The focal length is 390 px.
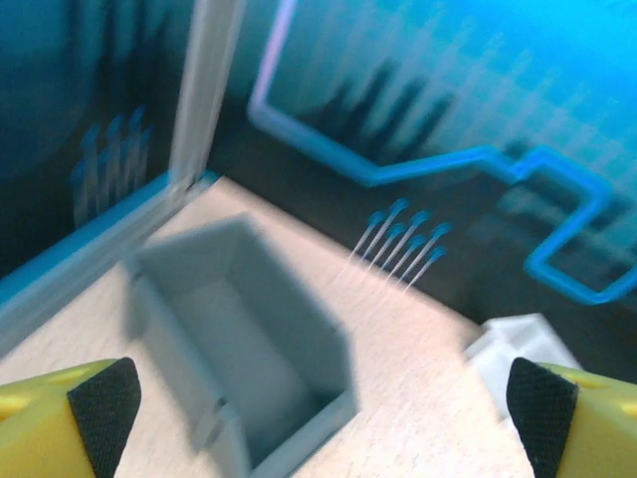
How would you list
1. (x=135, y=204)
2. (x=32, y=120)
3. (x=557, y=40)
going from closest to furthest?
(x=32, y=120), (x=557, y=40), (x=135, y=204)

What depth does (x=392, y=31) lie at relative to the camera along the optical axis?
0.47 metres

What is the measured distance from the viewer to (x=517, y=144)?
491 millimetres

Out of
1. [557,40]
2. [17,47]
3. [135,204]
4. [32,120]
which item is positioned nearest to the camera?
[17,47]

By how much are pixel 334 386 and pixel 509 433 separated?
285mm

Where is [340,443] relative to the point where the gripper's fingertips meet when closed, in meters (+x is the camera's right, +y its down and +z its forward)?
(0.024, 0.194, 0.336)

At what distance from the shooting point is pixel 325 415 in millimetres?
381

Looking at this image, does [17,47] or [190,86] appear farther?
[190,86]

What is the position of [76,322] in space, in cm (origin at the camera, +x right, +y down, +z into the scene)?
(-26.1, 9.0, 41.4)

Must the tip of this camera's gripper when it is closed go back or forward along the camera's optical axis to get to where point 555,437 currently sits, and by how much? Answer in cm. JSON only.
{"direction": "back", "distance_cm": 1.9}

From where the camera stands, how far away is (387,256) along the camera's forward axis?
646mm

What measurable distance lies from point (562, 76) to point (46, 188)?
589 mm

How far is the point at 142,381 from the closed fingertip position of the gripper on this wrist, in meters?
0.37

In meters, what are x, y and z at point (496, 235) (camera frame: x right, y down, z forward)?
(0.260, -0.004, 0.565)

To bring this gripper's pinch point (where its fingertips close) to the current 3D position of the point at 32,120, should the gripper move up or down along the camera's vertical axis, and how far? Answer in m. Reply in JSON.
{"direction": "up", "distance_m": 0.143}

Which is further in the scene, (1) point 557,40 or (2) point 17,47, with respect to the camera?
(1) point 557,40

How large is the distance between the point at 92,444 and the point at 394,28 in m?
0.51

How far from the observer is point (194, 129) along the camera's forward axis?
1.984 feet

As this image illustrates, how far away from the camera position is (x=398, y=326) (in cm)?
58.5

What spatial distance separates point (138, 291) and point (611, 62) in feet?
1.79

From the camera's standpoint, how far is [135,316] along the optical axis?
407mm

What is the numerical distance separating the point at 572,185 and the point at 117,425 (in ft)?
1.85

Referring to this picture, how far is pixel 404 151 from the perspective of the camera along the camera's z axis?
544 millimetres

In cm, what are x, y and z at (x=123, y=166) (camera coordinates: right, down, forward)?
(-26.6, -9.8, 52.7)

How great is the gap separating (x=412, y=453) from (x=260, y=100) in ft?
1.69

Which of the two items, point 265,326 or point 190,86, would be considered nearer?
point 265,326

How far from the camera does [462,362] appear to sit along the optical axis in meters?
0.58
